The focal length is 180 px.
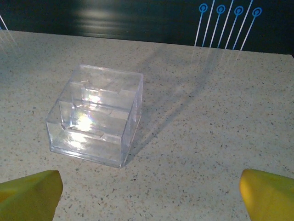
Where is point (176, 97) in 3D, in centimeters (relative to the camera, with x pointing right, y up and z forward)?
(5.0, 2.6, 31.8)

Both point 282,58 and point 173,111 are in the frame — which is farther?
point 282,58

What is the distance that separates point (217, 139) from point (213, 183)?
0.07 m

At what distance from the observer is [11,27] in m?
0.48

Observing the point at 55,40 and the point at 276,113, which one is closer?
the point at 276,113

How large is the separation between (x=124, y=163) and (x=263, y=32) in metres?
0.41

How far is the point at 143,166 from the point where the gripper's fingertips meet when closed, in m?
0.14

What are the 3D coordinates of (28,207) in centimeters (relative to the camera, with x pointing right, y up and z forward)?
(-4.7, -3.7, 7.0)

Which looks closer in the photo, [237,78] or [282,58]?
[237,78]

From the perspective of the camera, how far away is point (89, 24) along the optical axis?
44.2 centimetres

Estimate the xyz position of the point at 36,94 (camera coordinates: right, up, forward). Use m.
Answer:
(-0.197, 0.032, 0.318)

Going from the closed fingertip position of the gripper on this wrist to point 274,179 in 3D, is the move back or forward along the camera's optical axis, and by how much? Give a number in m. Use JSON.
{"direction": "back", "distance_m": 0.017}

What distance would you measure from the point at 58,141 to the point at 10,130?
0.10 metres

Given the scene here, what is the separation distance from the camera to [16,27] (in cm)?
47.5

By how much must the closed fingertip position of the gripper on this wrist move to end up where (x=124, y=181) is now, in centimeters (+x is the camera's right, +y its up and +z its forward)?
(-2.9, -5.0, 12.6)

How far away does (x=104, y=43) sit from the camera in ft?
1.44

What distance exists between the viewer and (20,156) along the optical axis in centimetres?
23.7

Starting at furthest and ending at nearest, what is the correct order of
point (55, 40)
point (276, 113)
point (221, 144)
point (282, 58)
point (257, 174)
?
1. point (55, 40)
2. point (282, 58)
3. point (276, 113)
4. point (221, 144)
5. point (257, 174)

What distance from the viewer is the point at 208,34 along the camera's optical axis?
0.42 metres

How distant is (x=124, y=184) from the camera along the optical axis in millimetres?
216

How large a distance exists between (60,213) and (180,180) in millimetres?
140

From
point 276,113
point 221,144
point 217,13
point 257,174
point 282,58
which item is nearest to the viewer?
point 257,174

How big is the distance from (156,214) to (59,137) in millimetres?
150

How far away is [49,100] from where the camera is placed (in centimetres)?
30.8

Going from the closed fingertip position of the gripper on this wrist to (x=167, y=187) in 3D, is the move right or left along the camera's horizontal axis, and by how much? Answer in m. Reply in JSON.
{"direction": "right", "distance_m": 0.022}

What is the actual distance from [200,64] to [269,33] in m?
0.17

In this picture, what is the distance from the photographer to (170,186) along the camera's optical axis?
21.6cm
